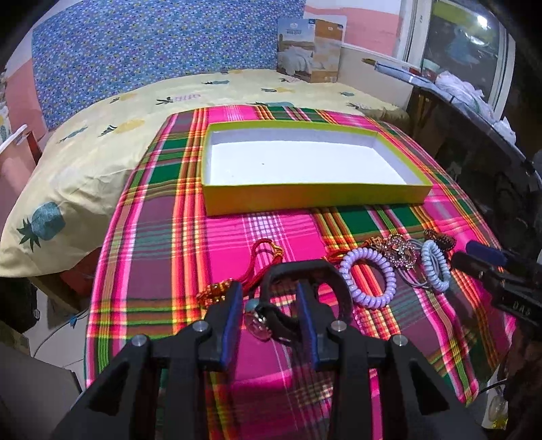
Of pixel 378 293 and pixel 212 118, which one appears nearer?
pixel 378 293

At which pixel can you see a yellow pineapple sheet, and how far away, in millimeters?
(112, 135), 450 millimeters

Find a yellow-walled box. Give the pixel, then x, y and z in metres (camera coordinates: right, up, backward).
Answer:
(315, 195), at (0.043, 0.033, -0.184)

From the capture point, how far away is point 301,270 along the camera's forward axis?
0.432 feet

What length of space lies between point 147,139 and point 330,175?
45.8 cm

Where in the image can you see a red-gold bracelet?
[261,254]

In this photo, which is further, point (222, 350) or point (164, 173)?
point (164, 173)

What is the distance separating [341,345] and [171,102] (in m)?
0.93

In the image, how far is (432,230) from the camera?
19.4 cm

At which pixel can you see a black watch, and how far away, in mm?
(325, 274), 140 mm

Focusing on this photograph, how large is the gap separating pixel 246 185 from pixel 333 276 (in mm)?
96

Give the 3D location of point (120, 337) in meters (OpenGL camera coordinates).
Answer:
(-0.101, -0.072, -0.102)

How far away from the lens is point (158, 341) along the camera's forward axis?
6.8cm

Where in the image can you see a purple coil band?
(368, 281)

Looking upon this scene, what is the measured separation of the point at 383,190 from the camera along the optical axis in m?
0.19

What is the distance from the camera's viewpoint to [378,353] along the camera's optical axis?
0.209 ft

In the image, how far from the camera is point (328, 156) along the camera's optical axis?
270 millimetres

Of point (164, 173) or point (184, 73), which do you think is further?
point (184, 73)

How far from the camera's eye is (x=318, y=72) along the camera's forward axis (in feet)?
3.65

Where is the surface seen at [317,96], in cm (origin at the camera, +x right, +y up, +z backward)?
(23.6, 65.3, -82.9)

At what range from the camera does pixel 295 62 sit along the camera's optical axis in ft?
3.69

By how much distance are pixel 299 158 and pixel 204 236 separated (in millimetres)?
163

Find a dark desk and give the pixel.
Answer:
(471, 113)
